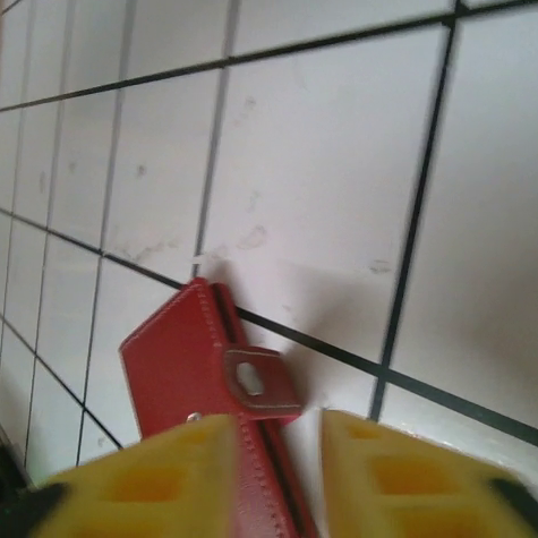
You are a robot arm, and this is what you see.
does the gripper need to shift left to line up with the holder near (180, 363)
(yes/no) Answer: yes
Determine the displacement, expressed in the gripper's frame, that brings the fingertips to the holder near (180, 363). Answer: 0.035 m to the left, 0.039 m down, 0.074 m forward
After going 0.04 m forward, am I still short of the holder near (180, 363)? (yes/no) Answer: yes
